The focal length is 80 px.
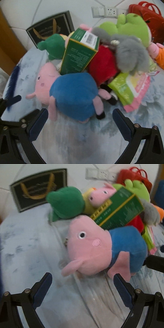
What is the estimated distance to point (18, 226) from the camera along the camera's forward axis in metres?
0.264

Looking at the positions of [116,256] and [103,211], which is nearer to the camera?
[116,256]

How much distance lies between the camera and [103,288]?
0.161 metres

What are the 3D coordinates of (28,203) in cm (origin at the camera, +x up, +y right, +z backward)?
(21.4, -25.9, -30.2)

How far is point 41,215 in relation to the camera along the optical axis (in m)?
0.297

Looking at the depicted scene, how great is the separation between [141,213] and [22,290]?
14.90 inches

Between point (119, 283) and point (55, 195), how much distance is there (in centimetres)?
22.5

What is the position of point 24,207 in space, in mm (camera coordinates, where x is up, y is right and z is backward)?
(198, -286, -313)

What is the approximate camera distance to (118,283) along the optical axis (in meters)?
0.089

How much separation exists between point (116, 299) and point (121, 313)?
0.042 m

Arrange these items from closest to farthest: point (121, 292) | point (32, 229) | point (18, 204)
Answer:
point (121, 292) → point (32, 229) → point (18, 204)

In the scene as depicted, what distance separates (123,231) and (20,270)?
263mm

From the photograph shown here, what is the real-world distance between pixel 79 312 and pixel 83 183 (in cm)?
61.8

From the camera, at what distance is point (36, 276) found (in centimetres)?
16.9

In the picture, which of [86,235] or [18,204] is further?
[18,204]

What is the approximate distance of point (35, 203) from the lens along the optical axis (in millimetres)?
324

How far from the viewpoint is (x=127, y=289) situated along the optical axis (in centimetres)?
6.9

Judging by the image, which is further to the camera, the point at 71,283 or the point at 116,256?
the point at 71,283

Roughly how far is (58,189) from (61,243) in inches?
11.23

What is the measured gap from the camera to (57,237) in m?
0.234

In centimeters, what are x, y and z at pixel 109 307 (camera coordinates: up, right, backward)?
(-13.1, 6.0, -13.5)

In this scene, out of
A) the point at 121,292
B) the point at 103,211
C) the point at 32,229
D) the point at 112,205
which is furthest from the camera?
the point at 32,229

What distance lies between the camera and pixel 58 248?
21.2cm
